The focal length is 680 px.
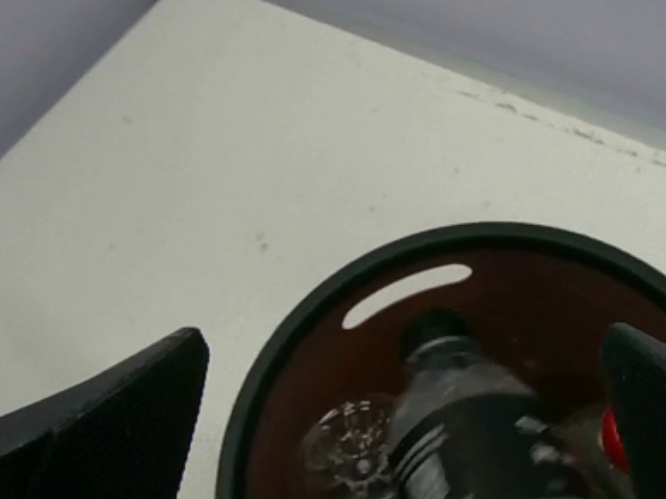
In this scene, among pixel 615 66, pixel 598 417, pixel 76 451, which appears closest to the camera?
pixel 76 451

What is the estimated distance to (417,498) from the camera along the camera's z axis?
23.0 cm

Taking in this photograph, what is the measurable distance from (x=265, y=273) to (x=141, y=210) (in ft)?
0.472

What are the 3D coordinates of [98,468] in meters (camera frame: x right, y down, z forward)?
(-0.034, 0.032, 0.102)

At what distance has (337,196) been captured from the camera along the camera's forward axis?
1.951 ft

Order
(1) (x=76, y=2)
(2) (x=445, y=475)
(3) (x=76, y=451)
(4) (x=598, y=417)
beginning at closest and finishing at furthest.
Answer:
(3) (x=76, y=451), (2) (x=445, y=475), (4) (x=598, y=417), (1) (x=76, y=2)

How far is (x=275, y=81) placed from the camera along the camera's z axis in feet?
2.225

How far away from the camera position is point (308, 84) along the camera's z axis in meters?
0.666

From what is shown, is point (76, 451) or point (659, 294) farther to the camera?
point (659, 294)

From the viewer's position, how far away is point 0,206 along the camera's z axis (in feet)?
2.224

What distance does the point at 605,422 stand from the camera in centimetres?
25.6

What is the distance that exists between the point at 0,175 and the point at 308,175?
314 millimetres

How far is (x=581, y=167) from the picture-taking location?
1.812 feet

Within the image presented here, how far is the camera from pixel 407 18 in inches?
26.01

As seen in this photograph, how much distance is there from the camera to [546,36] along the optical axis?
1.853 feet

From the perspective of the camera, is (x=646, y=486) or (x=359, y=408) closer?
(x=646, y=486)

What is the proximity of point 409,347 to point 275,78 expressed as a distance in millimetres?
459

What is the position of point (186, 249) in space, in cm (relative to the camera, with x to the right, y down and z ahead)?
(-12.6, 0.0, 60.5)

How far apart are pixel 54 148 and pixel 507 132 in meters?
0.444

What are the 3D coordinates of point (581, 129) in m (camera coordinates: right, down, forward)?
(0.217, -0.105, 0.571)

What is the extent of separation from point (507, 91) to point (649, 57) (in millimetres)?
134

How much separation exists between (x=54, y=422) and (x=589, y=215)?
1.647 feet

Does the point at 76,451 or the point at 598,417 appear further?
the point at 598,417
